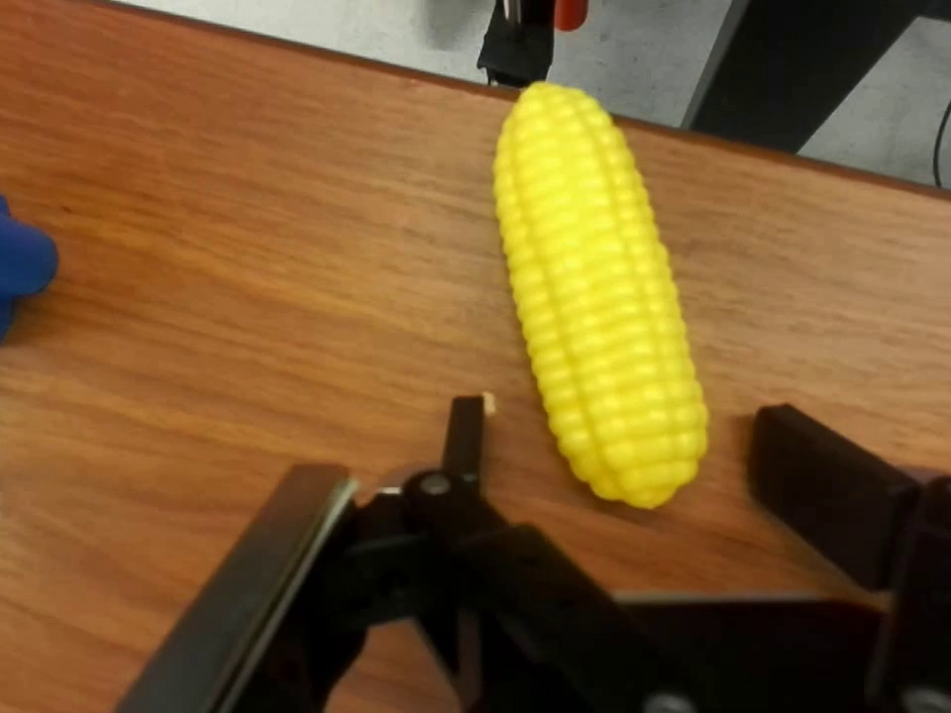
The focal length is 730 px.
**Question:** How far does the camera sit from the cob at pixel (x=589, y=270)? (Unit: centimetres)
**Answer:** 14.7 centimetres

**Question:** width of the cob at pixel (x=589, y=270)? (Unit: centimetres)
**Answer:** 3.3 centimetres

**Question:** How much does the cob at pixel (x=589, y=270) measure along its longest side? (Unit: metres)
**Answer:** 0.096 metres

